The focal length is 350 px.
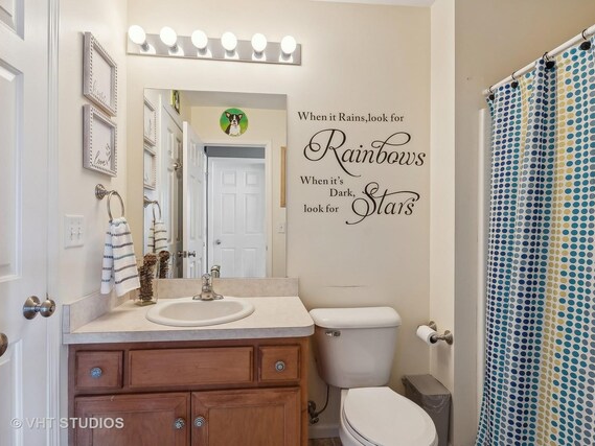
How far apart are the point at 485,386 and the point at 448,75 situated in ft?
5.18

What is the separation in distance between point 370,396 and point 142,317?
109cm

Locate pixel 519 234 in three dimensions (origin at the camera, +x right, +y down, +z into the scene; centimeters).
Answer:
(95, 5, 145)

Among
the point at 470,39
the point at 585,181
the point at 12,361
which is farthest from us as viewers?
the point at 470,39

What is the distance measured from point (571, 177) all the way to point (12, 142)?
191 cm

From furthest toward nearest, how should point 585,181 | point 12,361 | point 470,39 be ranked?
point 470,39 → point 585,181 → point 12,361

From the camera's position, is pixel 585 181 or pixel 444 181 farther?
pixel 444 181

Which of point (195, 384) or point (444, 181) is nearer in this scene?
point (195, 384)

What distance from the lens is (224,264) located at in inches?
75.9

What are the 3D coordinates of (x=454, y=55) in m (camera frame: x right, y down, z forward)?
(0.79, -0.85, 1.73)

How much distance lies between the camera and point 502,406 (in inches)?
59.0

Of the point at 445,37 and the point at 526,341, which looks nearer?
the point at 526,341

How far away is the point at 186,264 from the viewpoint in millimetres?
1931

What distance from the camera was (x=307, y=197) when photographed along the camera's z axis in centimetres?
197

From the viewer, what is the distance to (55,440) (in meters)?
1.27

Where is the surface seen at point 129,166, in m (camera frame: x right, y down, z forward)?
(-0.91, -0.31, 1.92)

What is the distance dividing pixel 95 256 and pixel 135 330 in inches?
17.0

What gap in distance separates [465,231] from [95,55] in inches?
74.3

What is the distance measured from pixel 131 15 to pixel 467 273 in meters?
2.24

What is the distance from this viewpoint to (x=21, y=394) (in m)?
1.08

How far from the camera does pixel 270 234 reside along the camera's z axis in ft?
6.41

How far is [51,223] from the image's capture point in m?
1.23

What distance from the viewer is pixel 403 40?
2.00 m
